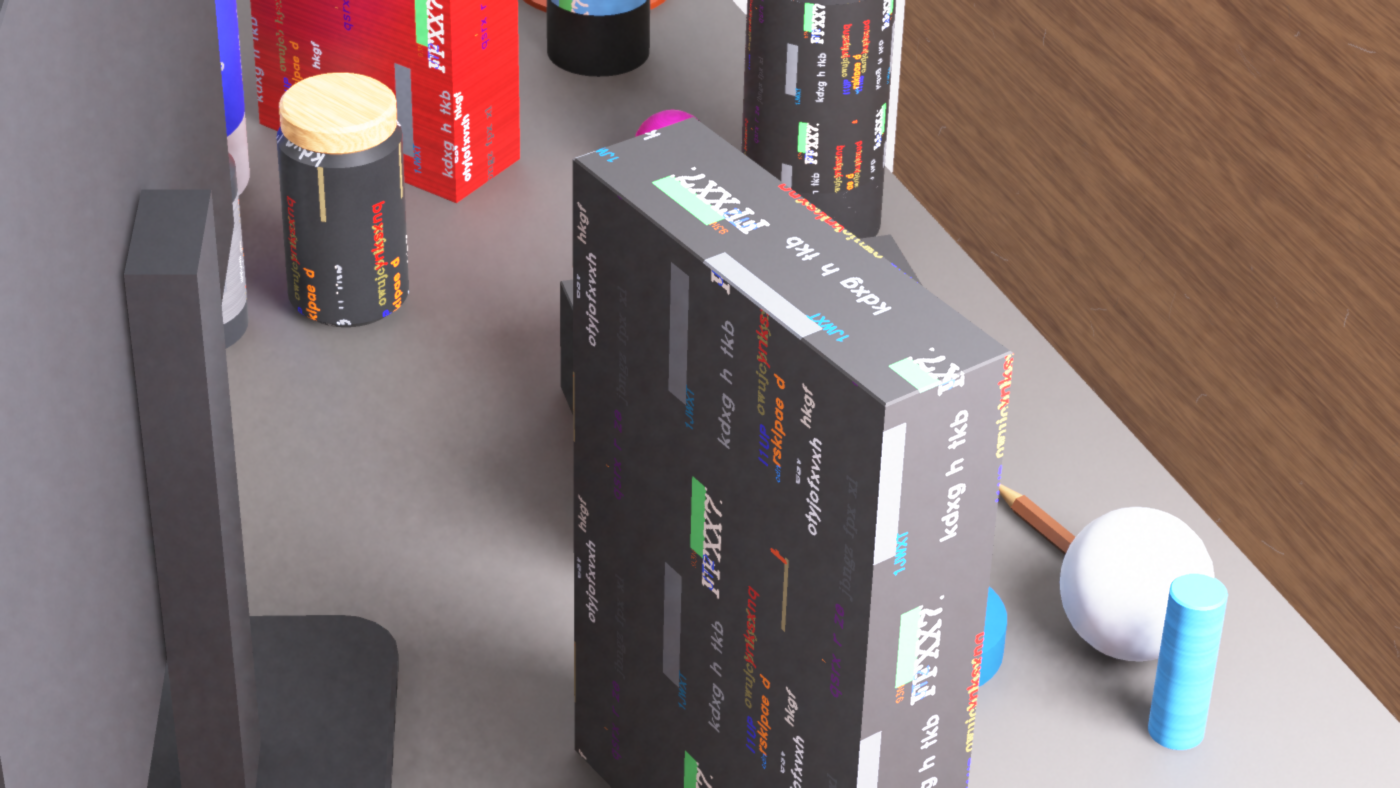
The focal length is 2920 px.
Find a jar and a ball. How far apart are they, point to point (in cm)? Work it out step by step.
Jar: at (343, 199), depth ≈ 142.0 cm
Ball: at (1127, 579), depth ≈ 123.8 cm
Gap across the image ≈ 39.5 cm
Depth gap = 142.0 − 123.8 = 18.2 cm
Total distance = √(gap across the image² + depth gap²) = √(39.5² + 18.2²) = 43.5 cm
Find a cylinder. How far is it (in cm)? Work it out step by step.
Location: (1187, 660)
Edge pixels: (1159, 656), (1214, 666)
Size in pixels = √((1214 − 1159)² + (666 − 656)²) = 56 px
Physical size ≈ 2.2 cm
Distance from the camera = focal length × physical size / size in pixels = 2920 × 2.2 / 56 = 114.7 cm
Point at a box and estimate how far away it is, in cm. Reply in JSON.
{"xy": [770, 486], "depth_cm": 101.5}
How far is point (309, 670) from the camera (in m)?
1.247
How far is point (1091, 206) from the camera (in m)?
1.854
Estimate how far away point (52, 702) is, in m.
0.866
